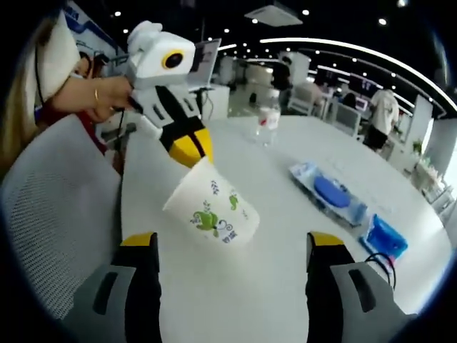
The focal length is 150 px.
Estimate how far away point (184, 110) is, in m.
0.166
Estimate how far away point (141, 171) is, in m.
0.305
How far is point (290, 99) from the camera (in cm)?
274.3
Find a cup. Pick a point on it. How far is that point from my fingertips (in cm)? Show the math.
Where the fingertips would meet: pixel (244, 230), depth ≈ 12.8 cm
Cup: pixel (212, 209), depth ≈ 11.7 cm
Forward = object depth - fingertip depth = 11.7 - 12.8 = -1.1 cm
Right of the fingertips ≈ -2.6 cm
Down from the fingertips ≈ -2.3 cm
Distance = √(forward² + right² + down²) = √((-1.1)² + (-2.6)² + (-2.3)²) = 3.6 cm
